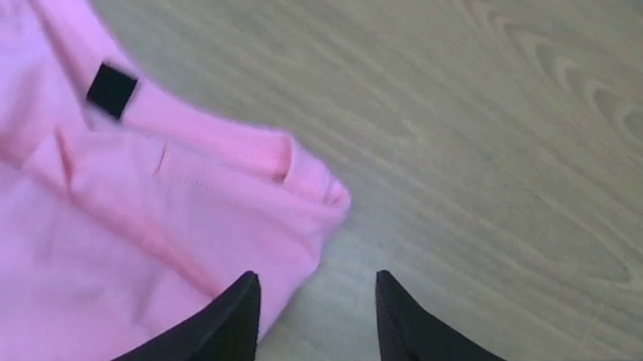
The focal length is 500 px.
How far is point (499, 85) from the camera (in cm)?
25.6
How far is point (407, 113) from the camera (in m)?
0.245
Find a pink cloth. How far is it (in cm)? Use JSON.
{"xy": [85, 230], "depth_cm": 19.3}
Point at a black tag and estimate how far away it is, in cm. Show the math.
Pixel: (110, 93)
Edges: (102, 109), (121, 71)
Apparent span = sqrt((121 - 102)^2 + (109 - 71)^2) = 42 px
True span: about 1.8 cm
Depth = focal length * true span / apparent span = 500 * 1.8 / 42 = 21.4 cm
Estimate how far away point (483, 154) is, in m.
0.255
